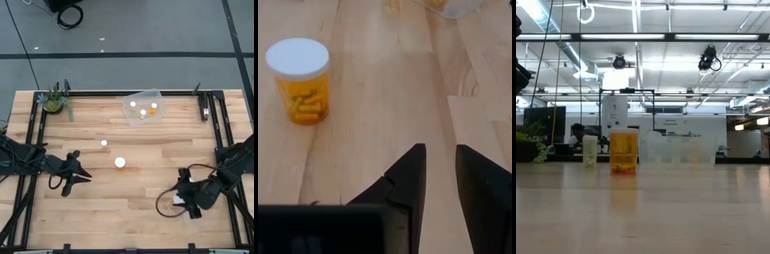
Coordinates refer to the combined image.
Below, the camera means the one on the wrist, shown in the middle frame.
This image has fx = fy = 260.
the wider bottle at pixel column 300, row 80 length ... 7cm.
